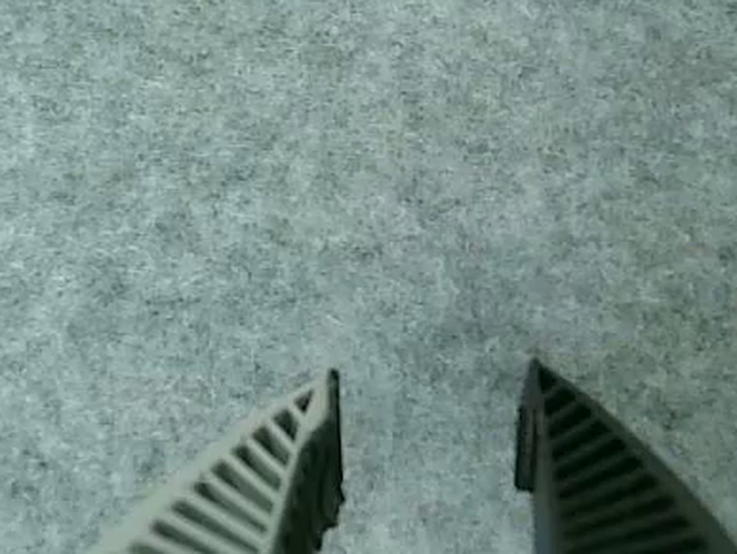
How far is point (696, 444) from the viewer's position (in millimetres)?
197

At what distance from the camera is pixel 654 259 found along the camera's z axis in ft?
0.645

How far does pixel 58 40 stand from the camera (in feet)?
0.640

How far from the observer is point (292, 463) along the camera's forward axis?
109 mm

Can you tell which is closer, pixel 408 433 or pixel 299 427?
pixel 299 427

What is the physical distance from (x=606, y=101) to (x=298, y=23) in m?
0.073

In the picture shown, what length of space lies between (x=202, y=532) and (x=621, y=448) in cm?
5.1

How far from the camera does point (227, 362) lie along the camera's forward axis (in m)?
0.186

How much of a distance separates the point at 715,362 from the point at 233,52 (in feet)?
0.433

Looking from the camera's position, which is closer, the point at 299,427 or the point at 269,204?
the point at 299,427

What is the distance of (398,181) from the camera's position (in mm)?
194

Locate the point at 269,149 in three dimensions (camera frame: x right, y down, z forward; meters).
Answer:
(-0.022, -0.028, 0.193)

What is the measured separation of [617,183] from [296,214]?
0.074 metres

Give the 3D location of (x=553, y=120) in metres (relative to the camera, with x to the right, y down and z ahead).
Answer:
(0.043, -0.036, 0.198)

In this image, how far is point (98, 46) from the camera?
0.640 feet

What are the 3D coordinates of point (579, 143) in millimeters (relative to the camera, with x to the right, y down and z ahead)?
(49, -31, 198)

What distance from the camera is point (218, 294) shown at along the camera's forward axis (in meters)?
0.188

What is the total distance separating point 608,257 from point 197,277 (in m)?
0.092

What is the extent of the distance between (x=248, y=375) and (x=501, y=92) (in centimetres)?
8.6

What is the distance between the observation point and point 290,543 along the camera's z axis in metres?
0.100
